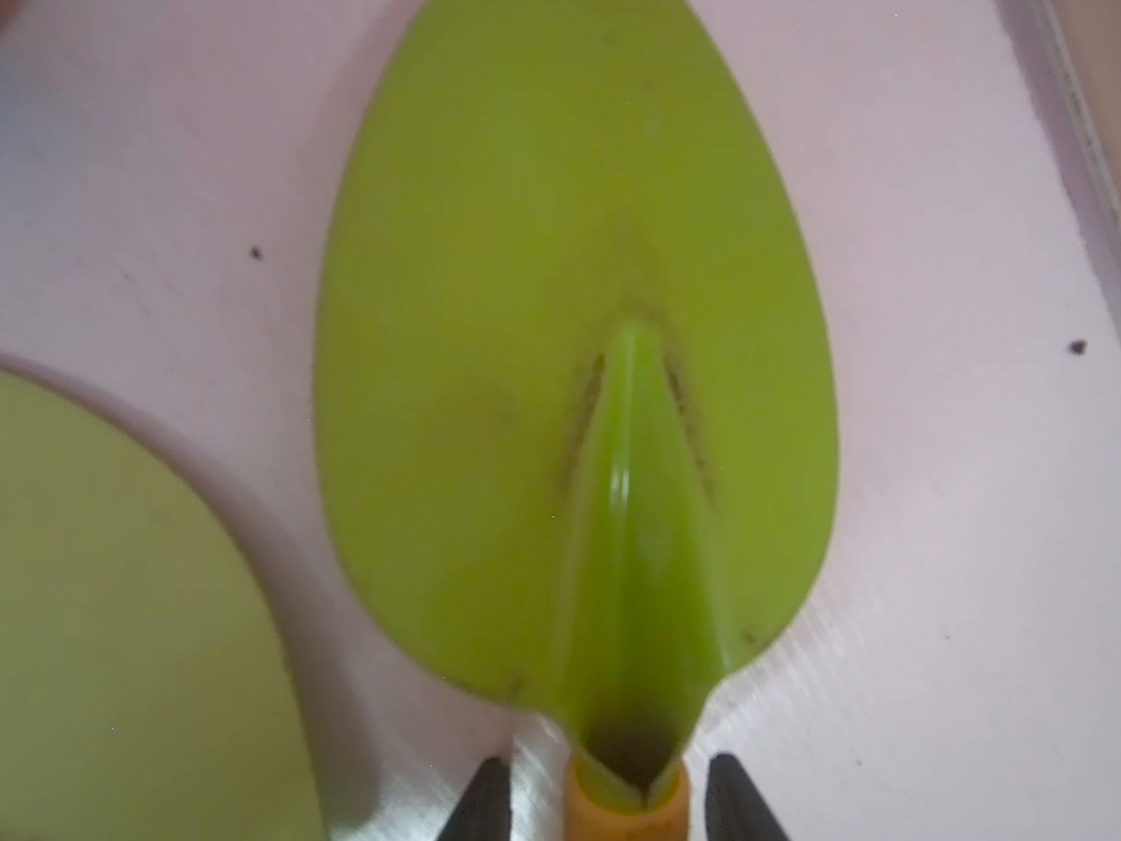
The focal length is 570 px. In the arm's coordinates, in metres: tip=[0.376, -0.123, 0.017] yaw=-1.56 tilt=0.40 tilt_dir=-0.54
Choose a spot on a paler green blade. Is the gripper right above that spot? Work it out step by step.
Paler green blade: at (41, 619)
Where the gripper would land: (603, 764)
Offset right in the image ~ -0.079 m
Offset up in the image ~ 0.033 m
Image right, in the arm's axes = (cos(yaw), sin(yaw)) = (cos(-1.56), sin(-1.56)) = (0.011, -1.000)
Image up, in the arm's axes = (-sin(yaw), cos(yaw)) = (1.000, 0.011)
Move = offset right * image right + offset up * image up = -0.079 * (0.011, -1.000) + 0.033 * (1.000, 0.011) = (0.032, 0.079) m
Goal = tip + move = (0.376, -0.123) + (0.032, 0.079) = (0.408, -0.044) m
Length of the move = sqrt(0.032**2 + 0.079**2) = 0.085 m
Lined up (within 0.02 m)? 0.085 >= 0.02, so no
